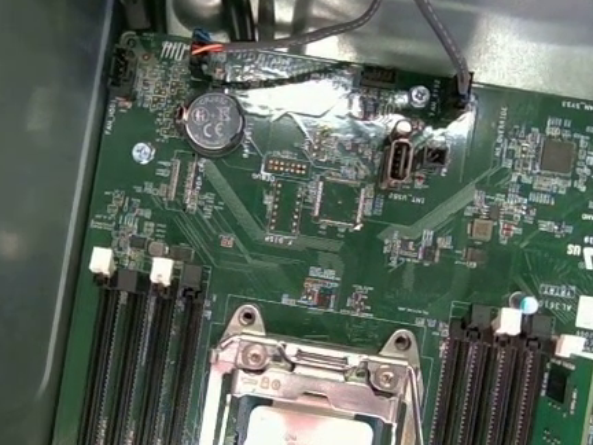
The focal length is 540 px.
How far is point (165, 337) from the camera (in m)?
0.19
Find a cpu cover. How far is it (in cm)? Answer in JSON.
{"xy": [310, 383], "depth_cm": 18.7}
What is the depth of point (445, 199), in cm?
19.3
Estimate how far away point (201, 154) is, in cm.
19.5
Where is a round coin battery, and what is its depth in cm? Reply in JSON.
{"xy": [216, 122], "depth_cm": 19.0}
